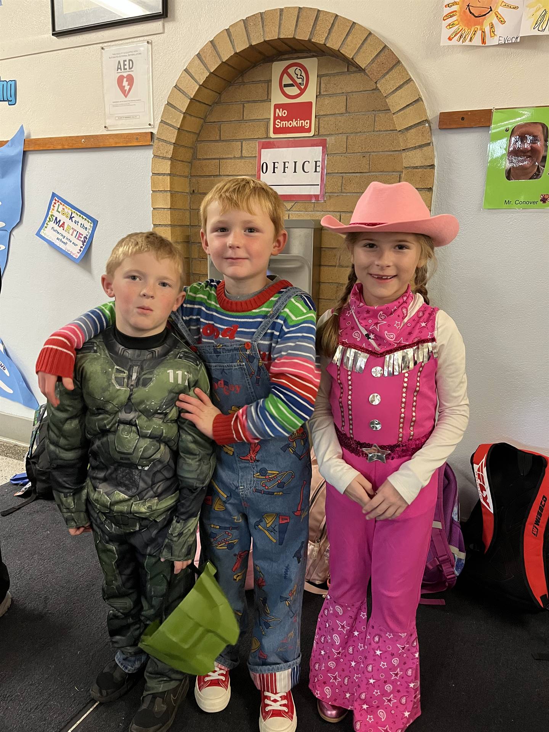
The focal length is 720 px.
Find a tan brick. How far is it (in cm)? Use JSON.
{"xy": [366, 182], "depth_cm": 245.9}
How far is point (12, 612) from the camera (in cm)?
206.1
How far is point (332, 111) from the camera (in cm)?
245.4
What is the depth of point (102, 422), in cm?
153.6
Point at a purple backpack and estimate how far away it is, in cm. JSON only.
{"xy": [444, 540], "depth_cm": 213.0}
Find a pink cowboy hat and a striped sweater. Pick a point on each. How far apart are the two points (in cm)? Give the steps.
Pink cowboy hat: pixel (395, 214), depth ≈ 151.3 cm
Striped sweater: pixel (220, 330), depth ≈ 155.8 cm
Difference across the image ≈ 44.2 cm
Depth difference = 155.8 − 151.3 = 4.5 cm
Straight-line distance = √(difference across the image² + depth difference²) = √(44.2² + 4.5²) = 44.4 cm
